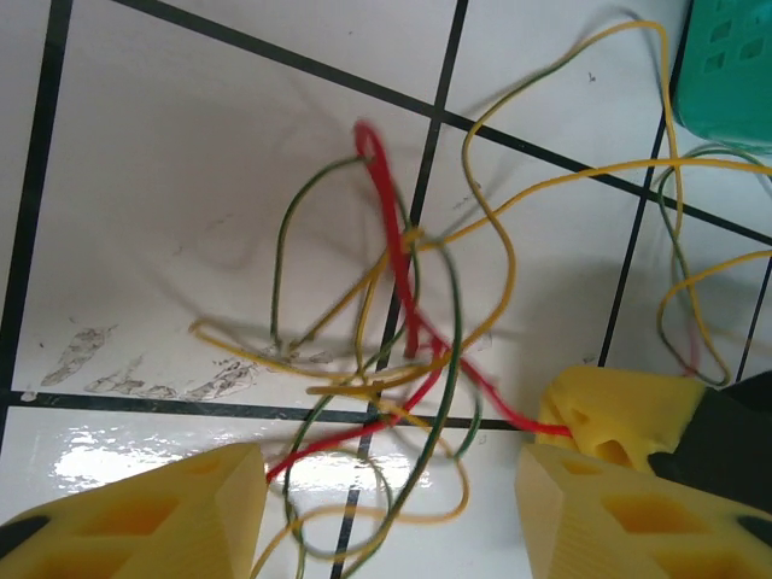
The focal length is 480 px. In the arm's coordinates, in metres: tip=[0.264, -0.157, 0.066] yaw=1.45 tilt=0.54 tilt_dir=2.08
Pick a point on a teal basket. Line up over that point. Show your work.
Teal basket: at (721, 101)
Going straight down, the gripper lands at: (306, 377)
Gap right in the image ≈ 0.143 m
Gap up in the image ≈ 0.089 m
Image right, in the arm's axes = (cos(yaw), sin(yaw)) = (cos(1.45), sin(1.45)) = (0.121, 0.993)
Image up, in the arm's axes = (-sin(yaw), cos(yaw)) = (-0.993, 0.121)
Move = gap right * image right + gap up * image up = 0.143 * (0.121, 0.993) + 0.089 * (-0.993, 0.121) = (-0.071, 0.153) m
Target = tip + move = (0.264, -0.157) + (-0.071, 0.153) = (0.193, -0.004) m
Length of the move = sqrt((-0.071)^2 + 0.153^2) = 0.169 m
Already lined up (within 0.02 m)? 0.169 >= 0.02, so no
